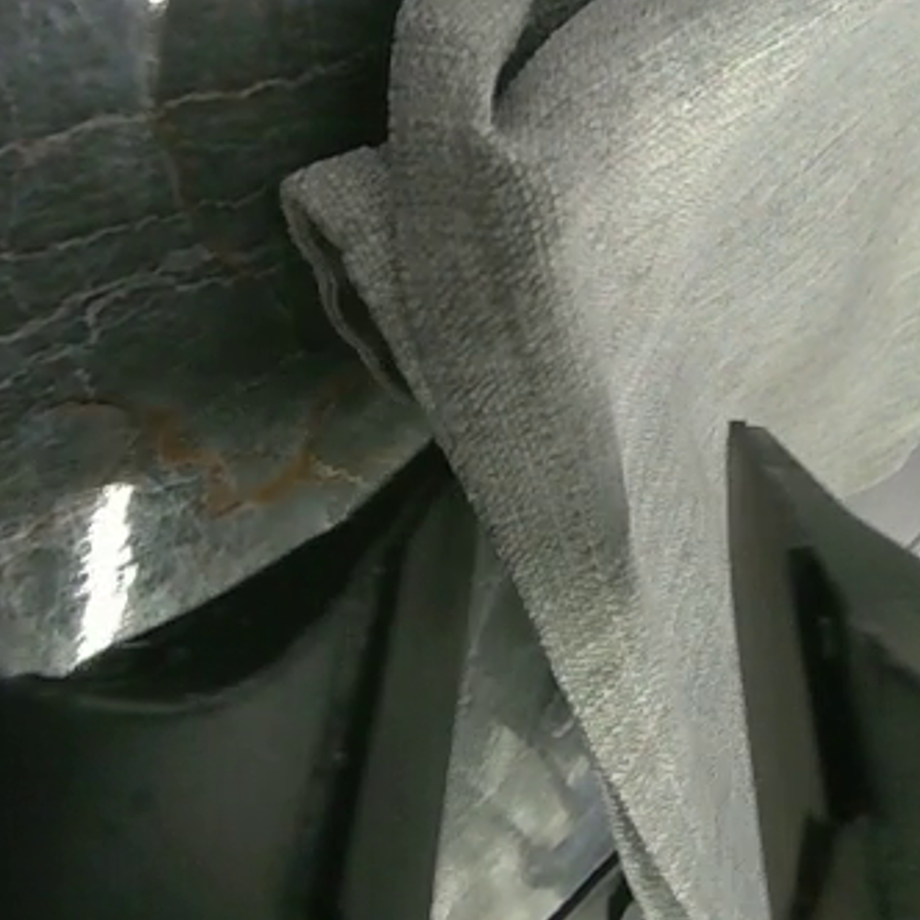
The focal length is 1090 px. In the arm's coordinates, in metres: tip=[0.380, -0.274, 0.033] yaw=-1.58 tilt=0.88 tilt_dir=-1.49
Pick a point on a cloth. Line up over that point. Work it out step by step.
Cloth: at (735, 81)
Where the gripper would land: (466, 370)
Error right in the image ≈ 0.026 m
Error up in the image ≈ 0.047 m
Image right, in the arm's axes = (cos(yaw), sin(yaw)) = (cos(-1.58), sin(-1.58)) = (-0.009, -1.000)
Image up, in the arm's axes = (-sin(yaw), cos(yaw)) = (1.000, -0.009)
Move = error right × image right + error up × image up = 0.026 × (-0.009, -1.000) + 0.047 × (1.000, -0.009) = (0.047, -0.026) m
Target = tip + move = (0.380, -0.274) + (0.047, -0.026) = (0.427, -0.300) m
Distance to move = √(0.047² + (-0.026)²) = 0.054 m
Lined up before moving (within 0.02 m)? 0.054 ≥ 0.02, so no
